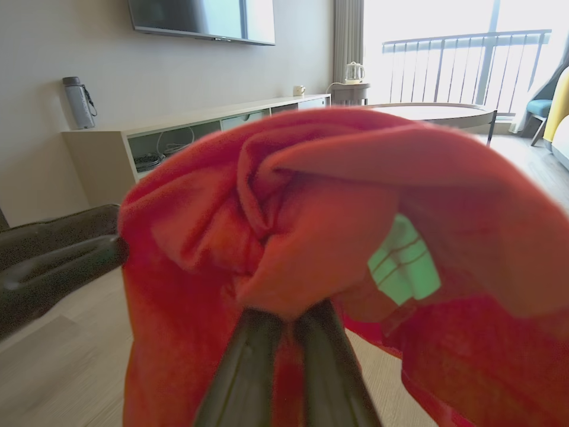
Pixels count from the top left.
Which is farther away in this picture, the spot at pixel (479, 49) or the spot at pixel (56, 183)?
The spot at pixel (479, 49)

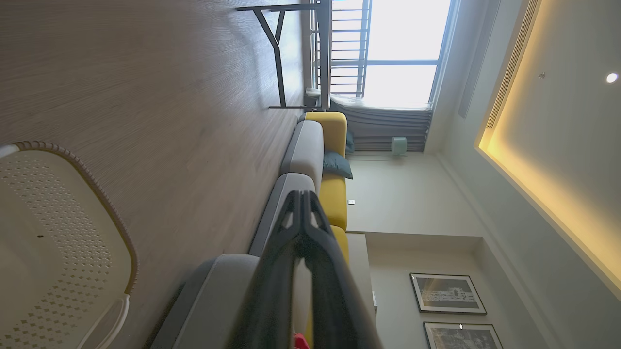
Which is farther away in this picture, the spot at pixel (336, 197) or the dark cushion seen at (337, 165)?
The dark cushion seen at (337, 165)

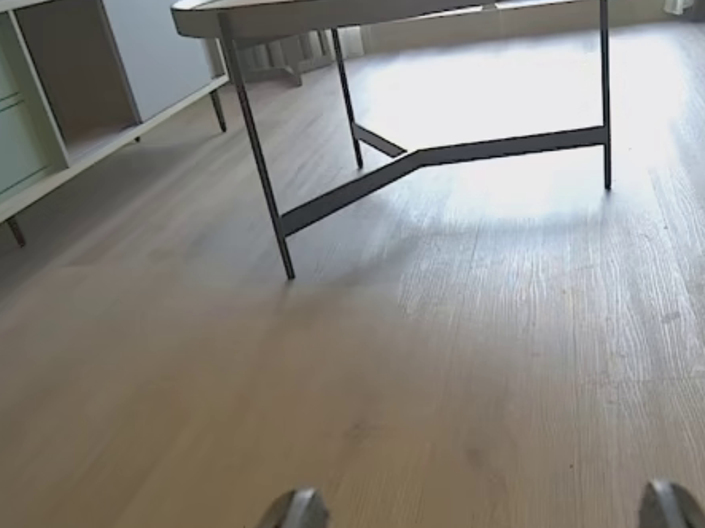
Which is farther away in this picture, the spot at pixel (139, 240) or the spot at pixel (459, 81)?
The spot at pixel (459, 81)

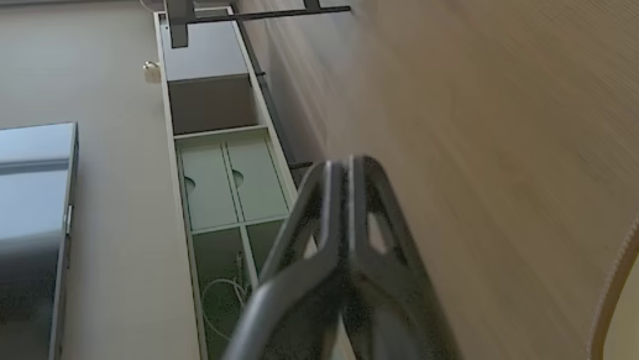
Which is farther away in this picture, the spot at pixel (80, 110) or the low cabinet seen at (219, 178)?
The spot at pixel (80, 110)

